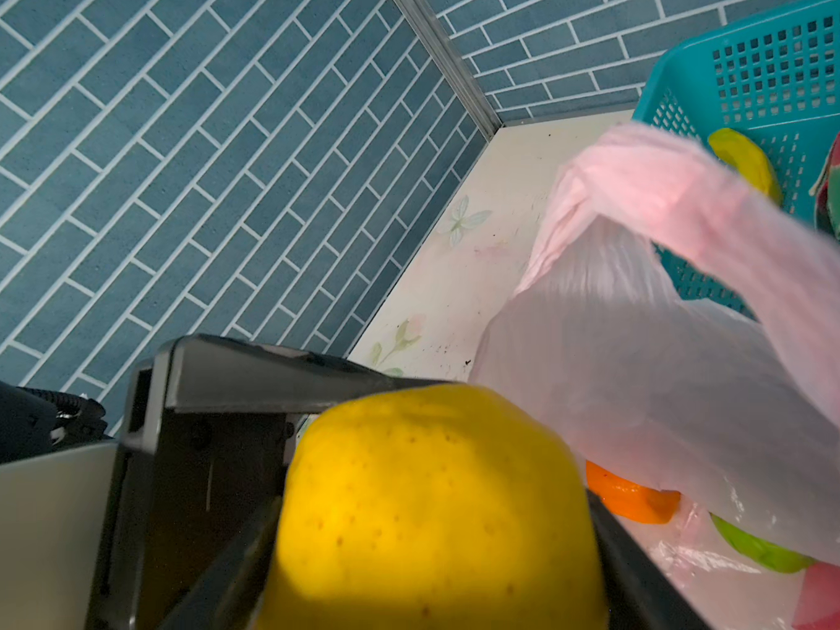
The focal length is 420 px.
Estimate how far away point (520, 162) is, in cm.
71.7
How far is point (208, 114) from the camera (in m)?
0.602
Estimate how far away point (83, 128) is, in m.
0.525
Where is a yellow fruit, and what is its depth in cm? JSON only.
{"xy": [438, 528], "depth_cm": 6.5}
